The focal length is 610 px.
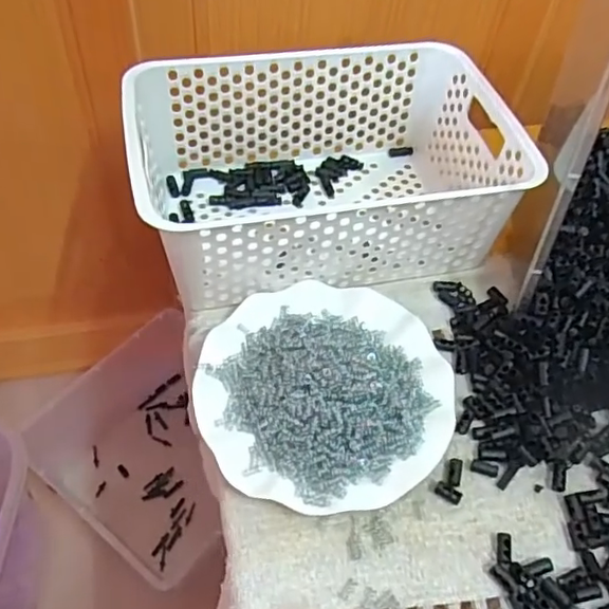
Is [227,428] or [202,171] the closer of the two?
[227,428]

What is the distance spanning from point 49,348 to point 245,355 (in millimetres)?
652

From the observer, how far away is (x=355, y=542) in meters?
0.398

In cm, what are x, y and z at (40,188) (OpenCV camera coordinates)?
(-30.8, -13.5, 71.6)

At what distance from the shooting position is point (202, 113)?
0.563 meters

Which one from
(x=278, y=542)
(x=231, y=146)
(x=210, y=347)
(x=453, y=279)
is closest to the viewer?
(x=278, y=542)

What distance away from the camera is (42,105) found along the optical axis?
63.4 cm

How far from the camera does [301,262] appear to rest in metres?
0.475

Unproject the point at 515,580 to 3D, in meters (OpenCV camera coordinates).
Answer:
(0.132, 0.173, 0.384)

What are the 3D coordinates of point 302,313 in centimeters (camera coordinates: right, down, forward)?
(-0.1, 0.7, 49.1)

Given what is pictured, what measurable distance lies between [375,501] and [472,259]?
23.3 cm

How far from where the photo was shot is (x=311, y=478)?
1.314 feet

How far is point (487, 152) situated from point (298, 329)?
23.5cm

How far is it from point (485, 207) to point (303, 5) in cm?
31.1

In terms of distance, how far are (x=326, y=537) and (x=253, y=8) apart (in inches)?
19.74

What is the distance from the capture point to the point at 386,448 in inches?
16.27

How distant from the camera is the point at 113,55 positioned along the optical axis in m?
0.613

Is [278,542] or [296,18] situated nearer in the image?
[278,542]

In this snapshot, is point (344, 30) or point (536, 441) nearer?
point (536, 441)

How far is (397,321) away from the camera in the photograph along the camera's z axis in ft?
1.591

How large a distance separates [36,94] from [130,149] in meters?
0.247

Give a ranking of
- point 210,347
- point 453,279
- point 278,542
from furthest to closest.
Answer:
1. point 453,279
2. point 210,347
3. point 278,542

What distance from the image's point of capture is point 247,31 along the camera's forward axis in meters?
0.626
